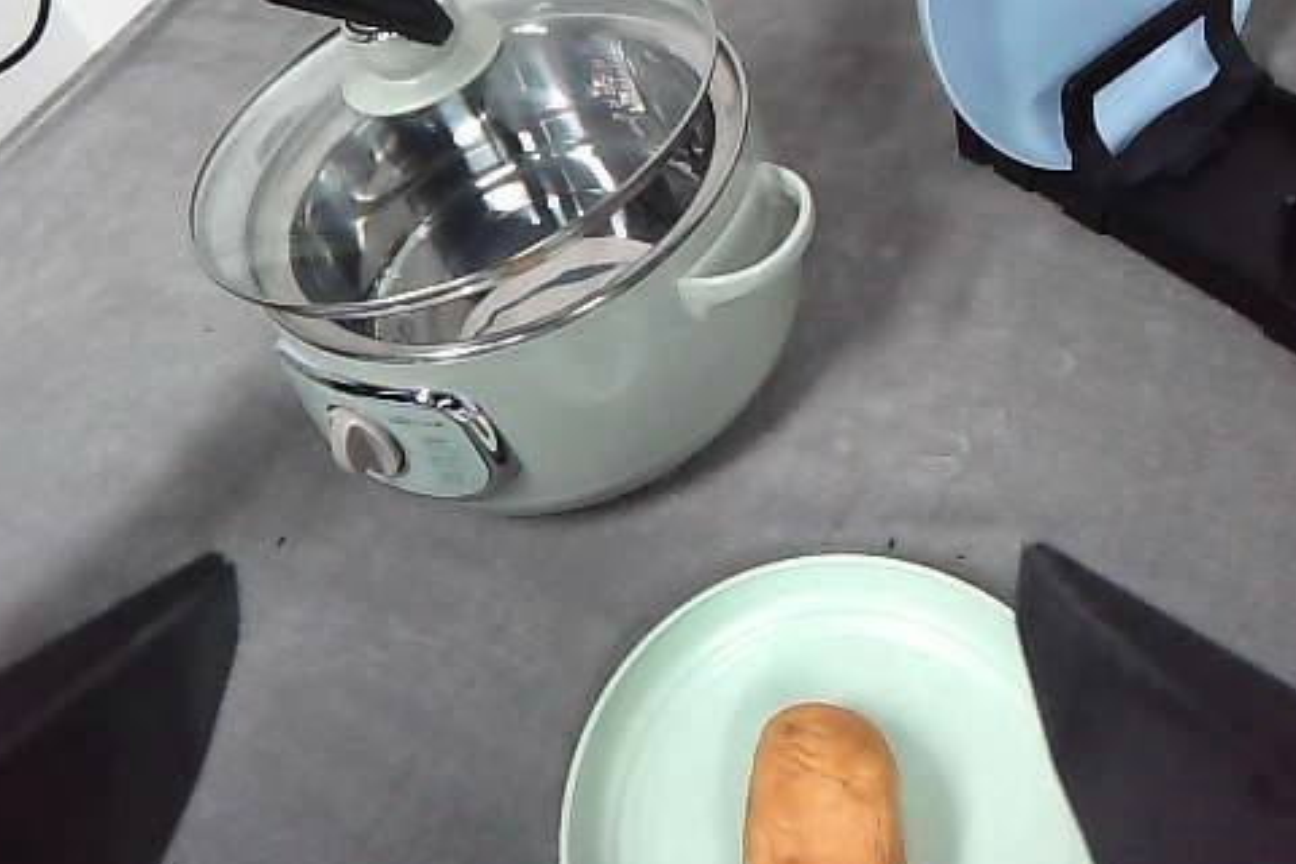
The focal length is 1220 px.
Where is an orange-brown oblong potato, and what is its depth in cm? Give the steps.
Position in the image: (822, 827)
Edges: (746, 824), (900, 824)
Span in pixels = 900 − 746 = 154 px
Real span ≈ 5.0 cm
Depth = focal length × real span ÷ span in pixels = 1220 × 5.0 ÷ 154 = 39.6 cm
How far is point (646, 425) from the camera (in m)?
0.516
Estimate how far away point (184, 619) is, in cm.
10.9
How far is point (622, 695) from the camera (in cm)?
48.3
